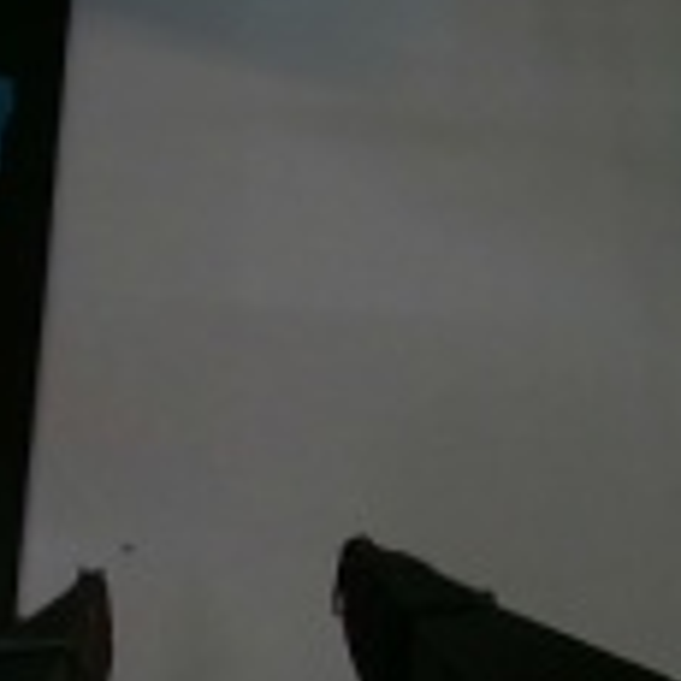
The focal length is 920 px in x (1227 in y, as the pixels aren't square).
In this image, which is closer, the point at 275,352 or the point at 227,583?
the point at 227,583

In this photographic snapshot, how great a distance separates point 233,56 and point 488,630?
17.9 centimetres

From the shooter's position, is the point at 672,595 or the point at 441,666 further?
the point at 672,595

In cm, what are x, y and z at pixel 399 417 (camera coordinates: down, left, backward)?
(1.4, -1.4, -22.6)

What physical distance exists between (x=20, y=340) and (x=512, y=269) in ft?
0.41

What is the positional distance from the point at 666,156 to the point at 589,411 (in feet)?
0.22

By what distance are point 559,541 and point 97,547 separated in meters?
0.11

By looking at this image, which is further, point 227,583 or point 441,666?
point 227,583

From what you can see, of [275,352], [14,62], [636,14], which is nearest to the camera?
[275,352]

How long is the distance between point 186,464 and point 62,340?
0.04 metres

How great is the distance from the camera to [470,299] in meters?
0.24

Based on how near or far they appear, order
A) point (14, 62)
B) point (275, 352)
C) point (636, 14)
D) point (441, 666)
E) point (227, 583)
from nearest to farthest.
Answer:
point (441, 666) < point (227, 583) < point (275, 352) < point (14, 62) < point (636, 14)

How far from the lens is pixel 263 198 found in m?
0.24

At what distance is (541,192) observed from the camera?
0.26 metres

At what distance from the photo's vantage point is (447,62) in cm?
27.1

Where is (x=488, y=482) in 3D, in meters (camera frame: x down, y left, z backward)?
(0.026, -0.035, -0.223)

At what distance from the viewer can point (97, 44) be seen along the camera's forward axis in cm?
25.4

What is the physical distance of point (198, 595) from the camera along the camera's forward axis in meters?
0.20

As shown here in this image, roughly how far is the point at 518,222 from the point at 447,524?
0.07 metres

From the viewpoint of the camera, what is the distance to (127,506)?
0.675ft

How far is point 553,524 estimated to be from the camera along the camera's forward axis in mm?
222

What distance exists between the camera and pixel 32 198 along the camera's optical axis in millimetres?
236

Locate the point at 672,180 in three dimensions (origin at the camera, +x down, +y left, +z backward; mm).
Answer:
(-32, -89, -267)
